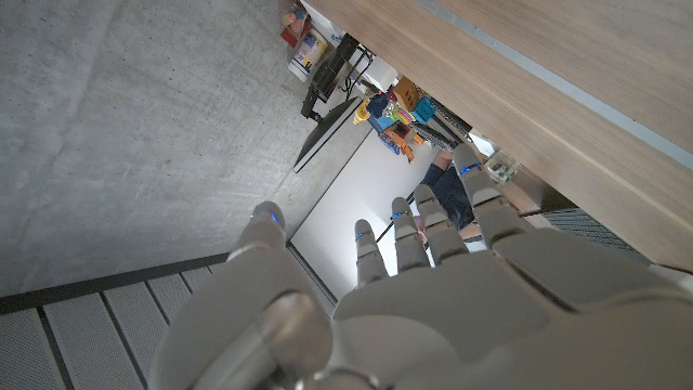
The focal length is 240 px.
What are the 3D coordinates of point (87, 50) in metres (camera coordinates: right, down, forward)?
(-0.790, -0.437, 0.728)

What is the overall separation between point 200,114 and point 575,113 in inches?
50.49

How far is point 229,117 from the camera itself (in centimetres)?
121.4

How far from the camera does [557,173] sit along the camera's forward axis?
411 mm

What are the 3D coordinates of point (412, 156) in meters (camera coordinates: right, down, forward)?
(0.584, -0.421, 2.174)

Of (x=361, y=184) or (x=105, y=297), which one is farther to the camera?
(x=361, y=184)

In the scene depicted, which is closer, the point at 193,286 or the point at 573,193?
the point at 573,193

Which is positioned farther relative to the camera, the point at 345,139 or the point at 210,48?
the point at 345,139

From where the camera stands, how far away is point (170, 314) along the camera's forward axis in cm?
136.1

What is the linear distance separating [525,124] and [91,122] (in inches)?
49.95

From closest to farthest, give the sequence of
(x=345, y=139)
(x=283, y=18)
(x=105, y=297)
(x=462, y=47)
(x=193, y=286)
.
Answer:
(x=462, y=47), (x=283, y=18), (x=105, y=297), (x=193, y=286), (x=345, y=139)

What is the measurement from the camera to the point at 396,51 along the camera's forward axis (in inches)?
19.37

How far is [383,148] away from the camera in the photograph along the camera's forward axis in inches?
91.96

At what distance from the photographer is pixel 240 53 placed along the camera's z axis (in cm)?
106.3

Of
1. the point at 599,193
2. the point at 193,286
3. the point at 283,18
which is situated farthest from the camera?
the point at 193,286

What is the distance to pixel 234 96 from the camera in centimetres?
116.8

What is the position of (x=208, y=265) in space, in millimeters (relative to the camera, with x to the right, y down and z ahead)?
(-1035, 402, 1784)

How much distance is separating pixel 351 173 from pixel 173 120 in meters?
1.624

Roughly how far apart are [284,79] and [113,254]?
1218mm

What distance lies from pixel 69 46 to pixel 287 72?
0.812 metres

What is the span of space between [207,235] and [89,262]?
581 mm

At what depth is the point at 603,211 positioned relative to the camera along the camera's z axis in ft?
1.311

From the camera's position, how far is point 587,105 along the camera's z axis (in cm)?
24.6
